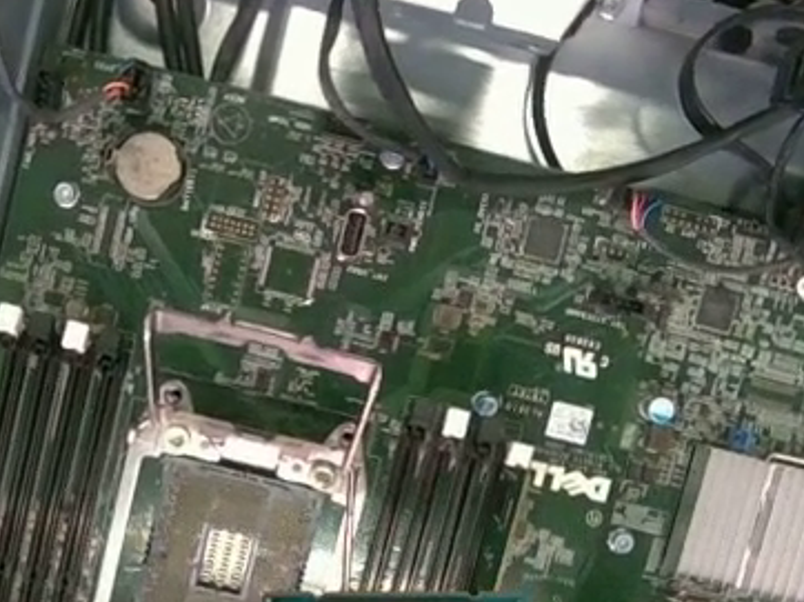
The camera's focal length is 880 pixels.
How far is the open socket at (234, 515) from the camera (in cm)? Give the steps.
Physical size ≈ 7.6 cm
Edges: (115, 493), (350, 538)
Apparent size = sqrt((350 - 115)^2 + (538 - 493)^2) = 239 px
Depth = focal length * physical size / apparent size = 880 * 7.6 / 239 = 28.0 cm
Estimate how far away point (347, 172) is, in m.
0.272
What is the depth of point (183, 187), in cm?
27.2
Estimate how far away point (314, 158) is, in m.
0.272
